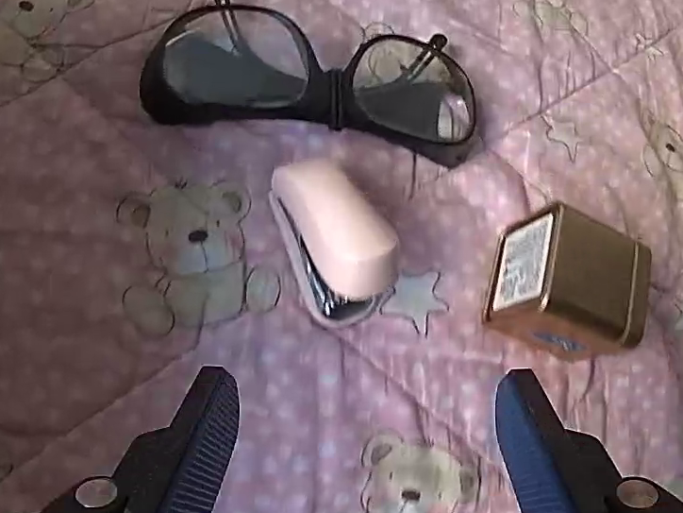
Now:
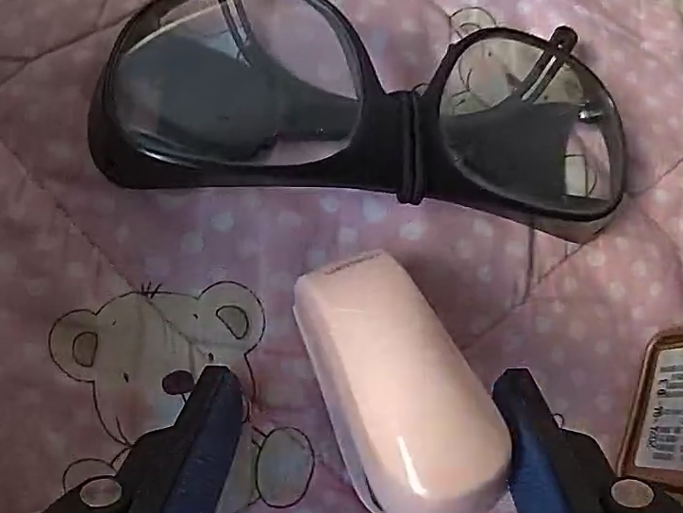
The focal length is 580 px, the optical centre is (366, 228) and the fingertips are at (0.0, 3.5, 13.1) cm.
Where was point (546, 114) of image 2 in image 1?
[424, 88]
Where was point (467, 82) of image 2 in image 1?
[373, 69]
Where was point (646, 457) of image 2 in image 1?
[500, 301]
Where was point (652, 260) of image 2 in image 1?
[500, 181]
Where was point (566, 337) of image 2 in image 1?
[438, 223]
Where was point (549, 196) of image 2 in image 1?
[423, 134]
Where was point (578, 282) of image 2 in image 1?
[447, 191]
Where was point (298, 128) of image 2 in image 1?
[269, 92]
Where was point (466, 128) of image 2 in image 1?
[371, 94]
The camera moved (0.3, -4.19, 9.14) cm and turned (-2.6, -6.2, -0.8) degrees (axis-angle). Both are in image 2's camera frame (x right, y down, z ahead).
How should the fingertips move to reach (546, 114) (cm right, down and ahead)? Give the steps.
Match in image 1: (424, 88)
Lens distortion: small
With the camera's turn undone = (424, 88) rotated by (2.6, 6.2, 0.8) degrees = (492, 58)
Disparity in y = 58 - 114 = -56 px
Pixels from centre = 58 - 228 = -170 px
Depth = (focal length · move down - pixels from centre · move ahead) / disparity = (580 · (-4.19) - (-170) · 9.14) / (-56) = (-2430.2 - (-1553.8)) / (-56) = -876.4 / (-56) = 15.7 cm
Right of the camera ≈ 5.1 cm
Down from the camera ≈ -3.2 cm
Offset = (right, down, depth) - fingertips = (5.1, -3.2, 15.7) - (0.0, 3.5, 13.1) = (5.1, -6.7, 2.6) cm
Between the fingers? no
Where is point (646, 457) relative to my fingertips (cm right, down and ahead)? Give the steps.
Match in image 1: (500, 301)
Lens distortion: too large to triangulate
Estimated depth ≈ 13.6 cm
Right of the camera ≈ 7.6 cm
Down from the camera ≈ 6.2 cm
Offset = (right, down, depth) - fingertips = (7.6, 6.2, 13.6) - (0.0, 3.5, 13.1) = (7.6, 2.7, 0.5) cm
Between the fingers? no
